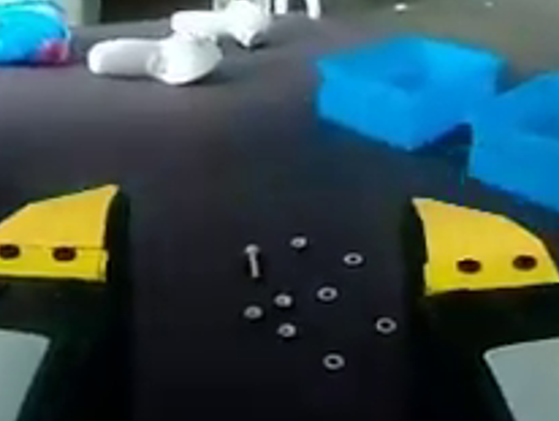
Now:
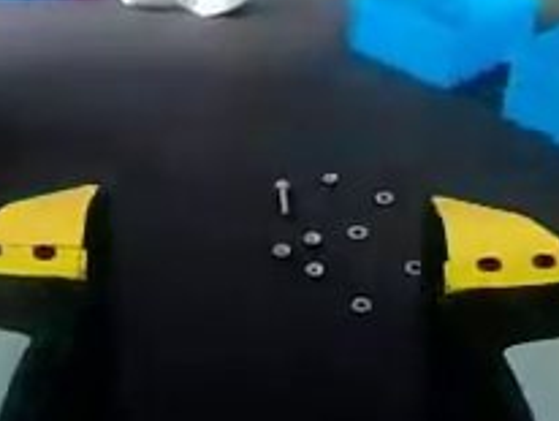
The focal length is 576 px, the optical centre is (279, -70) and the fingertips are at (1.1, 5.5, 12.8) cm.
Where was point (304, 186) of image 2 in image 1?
[273, 250]
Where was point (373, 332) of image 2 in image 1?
[349, 378]
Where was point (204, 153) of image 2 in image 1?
[175, 219]
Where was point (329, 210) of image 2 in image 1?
[299, 273]
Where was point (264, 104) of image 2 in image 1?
[232, 171]
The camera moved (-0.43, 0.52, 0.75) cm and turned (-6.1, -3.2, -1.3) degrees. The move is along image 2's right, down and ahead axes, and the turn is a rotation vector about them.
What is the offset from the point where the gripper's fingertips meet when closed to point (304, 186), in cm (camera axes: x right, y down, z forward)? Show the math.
In image 1: (273, 250)
Lens distortion: too large to triangulate
Estimated depth ≈ 29.4 cm
Right of the camera ≈ 1.4 cm
Down from the camera ≈ 14.0 cm
From the fingertips = (right, down, depth) − fingertips = (1.4, 14.0, 29.4) − (1.1, 5.5, 12.8) = (0.3, 8.5, 16.6) cm
Is that point where the fingertips would close? no
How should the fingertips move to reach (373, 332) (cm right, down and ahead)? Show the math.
In image 1: (349, 378)
Lens distortion: too large to triangulate
Estimated depth ≈ 18.9 cm
Right of the camera ≈ 3.8 cm
Down from the camera ≈ 16.2 cm
From the fingertips = (right, down, depth) − fingertips = (3.8, 16.2, 18.9) − (1.1, 5.5, 12.8) = (2.7, 10.7, 6.1) cm
Is that point where the fingertips would close? no
